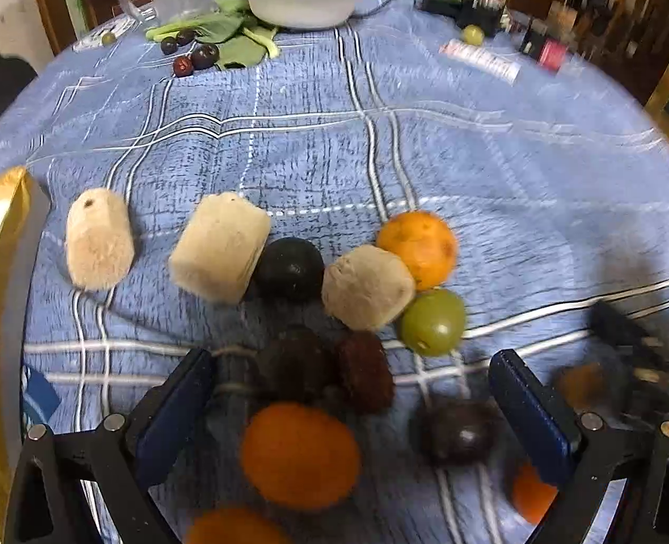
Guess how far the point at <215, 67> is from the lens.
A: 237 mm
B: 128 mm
A
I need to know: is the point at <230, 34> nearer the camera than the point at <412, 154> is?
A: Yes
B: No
B
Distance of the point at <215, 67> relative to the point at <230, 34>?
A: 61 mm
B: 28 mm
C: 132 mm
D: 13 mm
A
